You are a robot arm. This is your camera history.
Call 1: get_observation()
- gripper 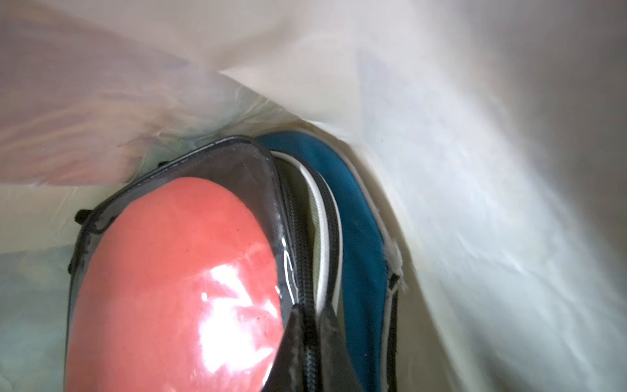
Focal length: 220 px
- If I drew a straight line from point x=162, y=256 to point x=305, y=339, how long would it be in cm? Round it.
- 12 centimeters
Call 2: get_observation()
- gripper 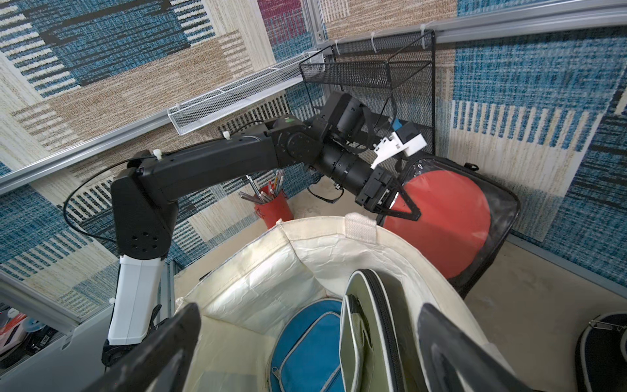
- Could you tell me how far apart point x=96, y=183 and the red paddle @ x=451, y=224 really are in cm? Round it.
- 82 centimeters
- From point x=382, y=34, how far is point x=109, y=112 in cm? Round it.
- 67 centimeters
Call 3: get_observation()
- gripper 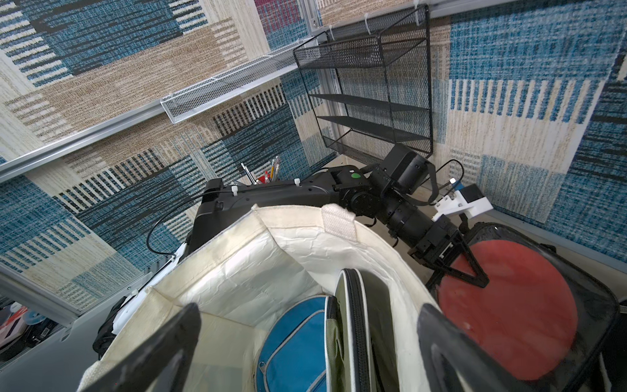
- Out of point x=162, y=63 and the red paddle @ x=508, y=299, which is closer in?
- The red paddle @ x=508, y=299
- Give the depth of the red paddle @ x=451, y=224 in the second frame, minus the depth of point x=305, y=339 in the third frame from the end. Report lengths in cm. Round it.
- 27 centimeters
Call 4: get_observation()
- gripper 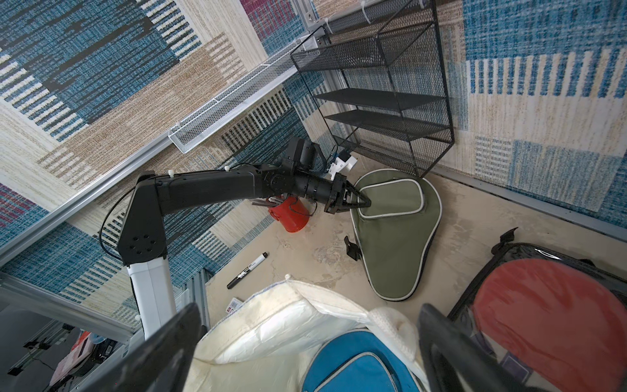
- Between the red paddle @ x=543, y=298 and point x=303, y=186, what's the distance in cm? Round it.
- 43 centimeters
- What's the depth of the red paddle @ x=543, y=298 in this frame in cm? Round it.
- 32 centimeters
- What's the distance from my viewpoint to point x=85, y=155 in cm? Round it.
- 54 centimeters
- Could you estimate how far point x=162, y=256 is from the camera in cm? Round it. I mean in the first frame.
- 14 centimeters
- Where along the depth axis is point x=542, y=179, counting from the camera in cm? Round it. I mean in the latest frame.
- 42 centimeters
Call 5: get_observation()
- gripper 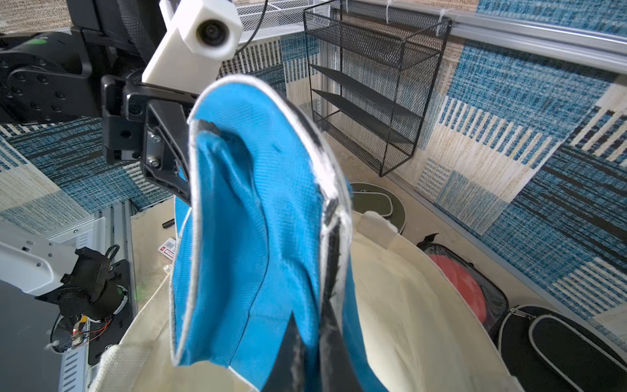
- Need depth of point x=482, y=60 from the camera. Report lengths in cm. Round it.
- 41 centimeters
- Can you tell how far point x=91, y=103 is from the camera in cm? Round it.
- 19 centimeters
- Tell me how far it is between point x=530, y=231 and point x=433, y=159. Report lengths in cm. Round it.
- 24 centimeters
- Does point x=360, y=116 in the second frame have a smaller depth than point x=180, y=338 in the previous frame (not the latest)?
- Nope
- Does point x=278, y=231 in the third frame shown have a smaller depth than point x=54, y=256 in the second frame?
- Yep
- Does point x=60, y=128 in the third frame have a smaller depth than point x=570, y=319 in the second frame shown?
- Nope
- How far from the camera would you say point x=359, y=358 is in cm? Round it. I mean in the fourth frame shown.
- 37 centimeters
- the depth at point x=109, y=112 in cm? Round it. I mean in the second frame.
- 53 centimeters
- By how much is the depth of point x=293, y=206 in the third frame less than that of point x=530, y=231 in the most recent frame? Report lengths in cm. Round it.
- 21 centimeters
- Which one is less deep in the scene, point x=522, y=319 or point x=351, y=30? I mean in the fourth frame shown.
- Point x=522, y=319
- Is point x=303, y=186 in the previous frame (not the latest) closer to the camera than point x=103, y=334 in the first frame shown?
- Nope
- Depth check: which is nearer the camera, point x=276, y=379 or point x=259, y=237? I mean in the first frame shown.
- Point x=276, y=379
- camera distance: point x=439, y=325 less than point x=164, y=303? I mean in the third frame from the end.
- Yep
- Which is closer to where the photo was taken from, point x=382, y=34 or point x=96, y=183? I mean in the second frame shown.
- Point x=382, y=34
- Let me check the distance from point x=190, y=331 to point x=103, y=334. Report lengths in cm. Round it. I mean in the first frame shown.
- 7 centimeters
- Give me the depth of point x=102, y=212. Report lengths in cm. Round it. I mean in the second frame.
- 60 centimeters
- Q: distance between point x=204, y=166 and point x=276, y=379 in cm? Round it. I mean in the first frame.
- 12 centimeters
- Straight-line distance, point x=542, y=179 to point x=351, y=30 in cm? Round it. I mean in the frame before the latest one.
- 49 centimeters
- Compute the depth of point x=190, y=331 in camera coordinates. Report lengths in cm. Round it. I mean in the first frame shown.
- 13 centimeters
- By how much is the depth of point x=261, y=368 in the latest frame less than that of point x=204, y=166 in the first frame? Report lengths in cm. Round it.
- 3 centimeters
